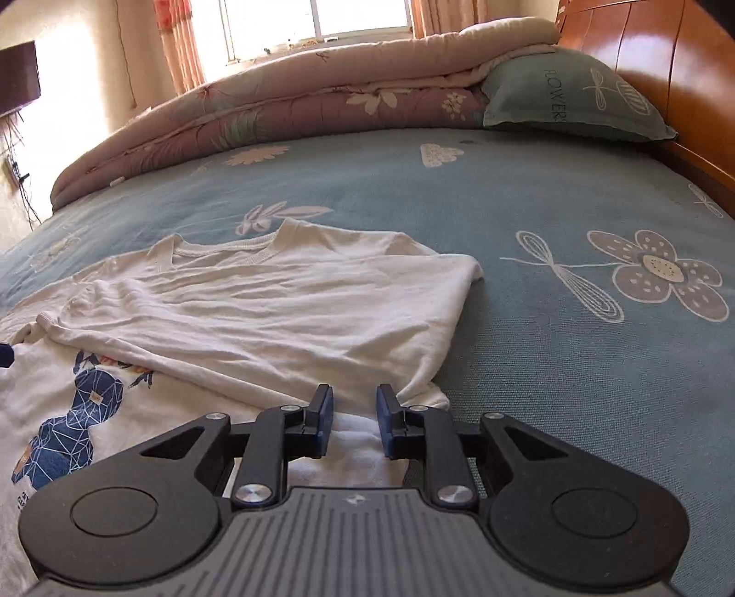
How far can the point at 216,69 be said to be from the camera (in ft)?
6.278

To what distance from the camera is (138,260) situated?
0.350m

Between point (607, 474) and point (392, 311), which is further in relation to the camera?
point (392, 311)

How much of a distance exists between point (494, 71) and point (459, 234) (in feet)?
1.978

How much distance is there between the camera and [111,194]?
0.734m

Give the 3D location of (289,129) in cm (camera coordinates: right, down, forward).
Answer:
(-16.3, -45.3, 73.5)

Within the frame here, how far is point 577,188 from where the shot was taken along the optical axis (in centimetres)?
34.9

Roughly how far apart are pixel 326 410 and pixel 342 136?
724mm

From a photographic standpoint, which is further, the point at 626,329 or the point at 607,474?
the point at 626,329

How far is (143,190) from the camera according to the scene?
2.121ft

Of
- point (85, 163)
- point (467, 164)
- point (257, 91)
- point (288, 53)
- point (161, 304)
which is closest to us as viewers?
point (161, 304)

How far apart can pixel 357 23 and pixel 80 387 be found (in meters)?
2.582

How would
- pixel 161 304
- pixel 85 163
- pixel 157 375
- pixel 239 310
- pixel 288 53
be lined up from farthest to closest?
pixel 288 53 → pixel 85 163 → pixel 161 304 → pixel 239 310 → pixel 157 375

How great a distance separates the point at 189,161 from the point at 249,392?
2.914 ft

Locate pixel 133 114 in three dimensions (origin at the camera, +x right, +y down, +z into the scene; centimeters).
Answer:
(-168.0, -151.8, 183.8)

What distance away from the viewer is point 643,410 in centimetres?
13.0

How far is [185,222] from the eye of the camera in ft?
1.383

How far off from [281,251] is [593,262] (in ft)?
0.901

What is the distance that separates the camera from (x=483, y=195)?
0.345 metres

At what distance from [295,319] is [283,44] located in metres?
2.583

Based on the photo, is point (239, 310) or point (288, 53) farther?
point (288, 53)

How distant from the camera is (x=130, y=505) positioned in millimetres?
44

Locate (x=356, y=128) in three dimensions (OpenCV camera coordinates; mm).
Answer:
(0, -433, 708)
